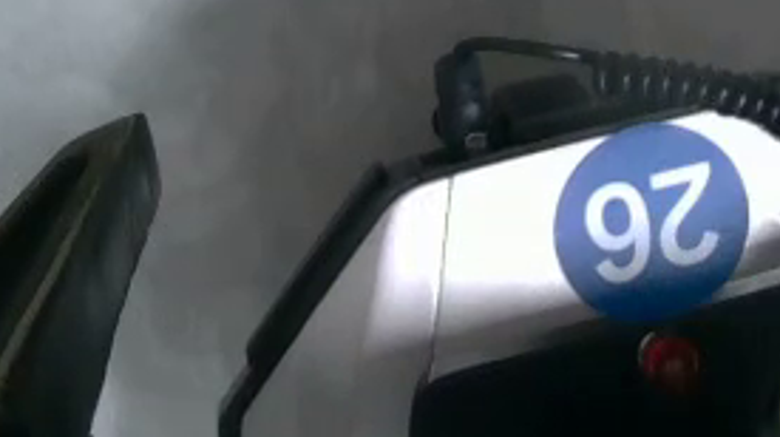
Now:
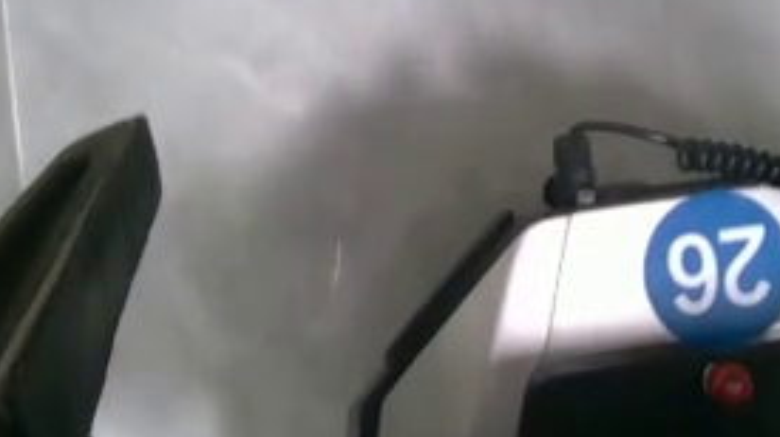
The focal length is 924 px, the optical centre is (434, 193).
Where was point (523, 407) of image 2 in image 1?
[412, 411]
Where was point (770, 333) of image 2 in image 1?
[719, 293]
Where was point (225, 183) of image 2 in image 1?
[72, 112]
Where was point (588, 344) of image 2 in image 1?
[489, 330]
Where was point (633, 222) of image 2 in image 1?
[539, 175]
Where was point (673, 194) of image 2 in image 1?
[591, 132]
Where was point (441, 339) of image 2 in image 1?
[308, 335]
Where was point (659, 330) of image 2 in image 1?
[578, 305]
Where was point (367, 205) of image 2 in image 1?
[249, 122]
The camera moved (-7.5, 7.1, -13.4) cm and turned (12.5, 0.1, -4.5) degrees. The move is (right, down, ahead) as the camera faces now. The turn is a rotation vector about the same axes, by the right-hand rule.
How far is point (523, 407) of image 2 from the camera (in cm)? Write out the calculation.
Same point in image 1: (412, 411)
Lens distortion: small
Corrected for the turn = (412, 411) rotated by (-12.5, -0.1, 4.5) degrees = (382, 636)
Disparity in y = 636 - 407 = 229 px
Pixels from centre = 636 - 193 = 443 px
Depth = (focal length · move down - pixels from centre · move ahead) / disparity = (924 · 7.1 - 443 · (-13.4)) / 229 = (6560.4 - (-5936.2)) / 229 = 12496.6 / 229 = 54.6 cm
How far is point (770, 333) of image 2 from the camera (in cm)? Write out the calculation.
Same point in image 1: (719, 293)
Lens distortion: small
Corrected for the turn = (719, 293) rotated by (-12.5, -0.1, 4.5) degrees = (715, 529)
Disparity in y = 529 - 333 = 196 px
Pixels from centre = 529 - 193 = 336 px
Depth = (focal length · move down - pixels from centre · move ahead) / disparity = (924 · 7.1 - 336 · (-13.4)) / 196 = (6560.4 - (-4502.4)) / 196 = 11062.8 / 196 = 56.4 cm
